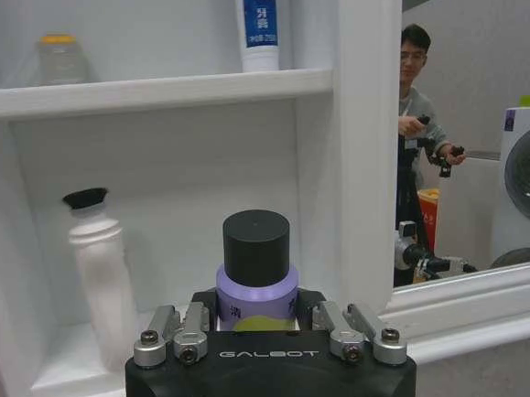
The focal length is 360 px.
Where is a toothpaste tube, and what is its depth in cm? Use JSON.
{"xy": [258, 29], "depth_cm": 29.0}
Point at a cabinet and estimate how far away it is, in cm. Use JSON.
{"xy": [136, 91], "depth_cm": 26.1}
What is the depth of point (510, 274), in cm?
33.9
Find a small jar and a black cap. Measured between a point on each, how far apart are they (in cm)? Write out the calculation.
Small jar: at (60, 59), depth ~ 29.9 cm
Black cap: at (256, 277), depth ~ 18.5 cm
Gap across the image ~ 22.7 cm
Depth gap = 29.9 - 18.5 = 11.4 cm
Distance = sqrt(gap across the image**2 + depth gap**2) = sqrt(22.7**2 + 11.4**2) = 25.4 cm
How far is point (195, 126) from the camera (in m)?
0.350
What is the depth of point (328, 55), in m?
0.266
